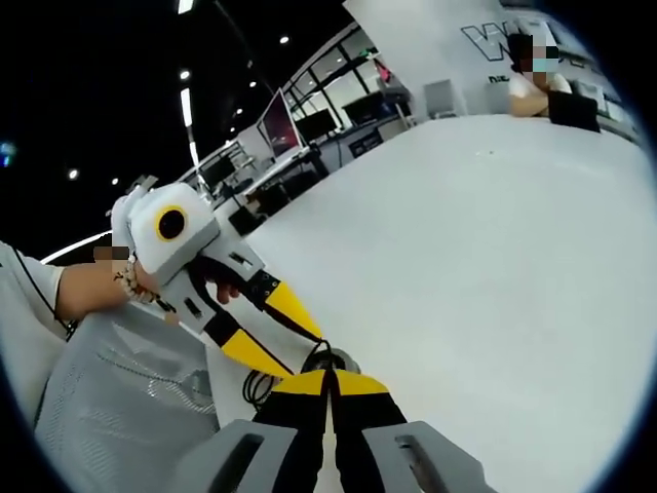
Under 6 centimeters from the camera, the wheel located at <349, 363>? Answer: No.
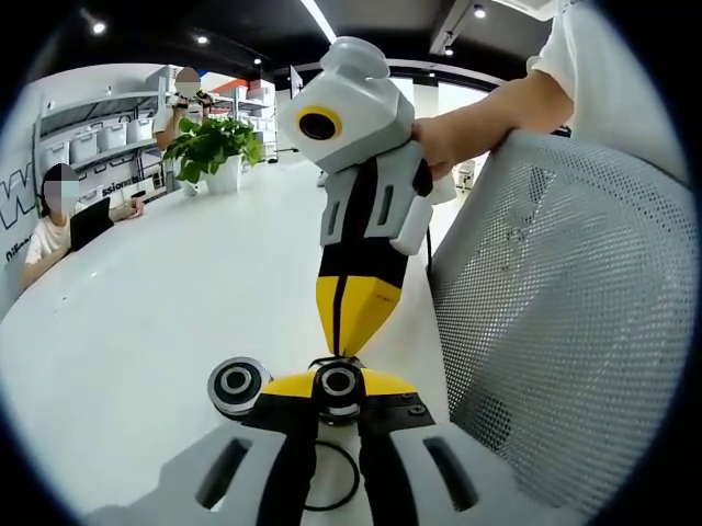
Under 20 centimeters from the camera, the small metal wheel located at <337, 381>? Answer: Yes.
